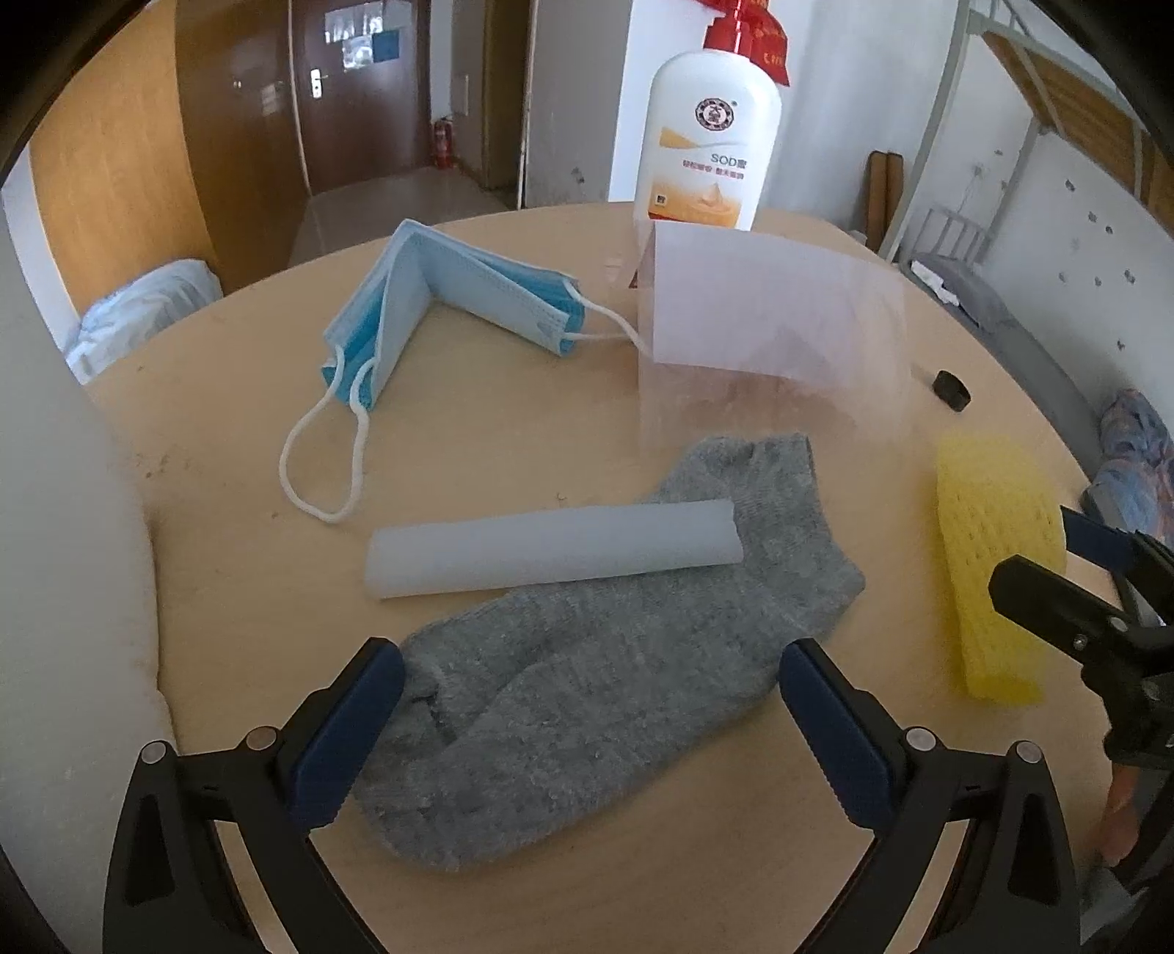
The white foam block has a width of 2.0 cm.
Between the white foam block and the blue face mask, the object deeper in the scene is the blue face mask.
Of the grey sock and the pump lotion bottle, nearest the camera position is the grey sock.
The distance of the blue face mask at (422, 266) from the grey sock at (544, 704) is about 18.8 cm.
